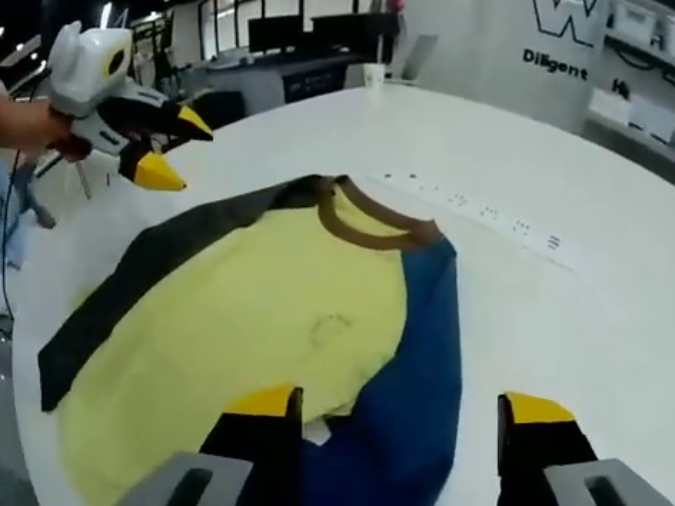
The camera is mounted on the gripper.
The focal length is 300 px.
How far into the scene is the spot at (534, 200), counting from the camera? A rough figure will do. Answer: 34 centimeters
Which has the larger distance to the camera, the spot at (205, 113) or the spot at (218, 392)? Answer: The spot at (205, 113)
What margin of depth does the spot at (435, 135) have over the spot at (293, 319)? A rough figure will do. Answer: 29 centimeters
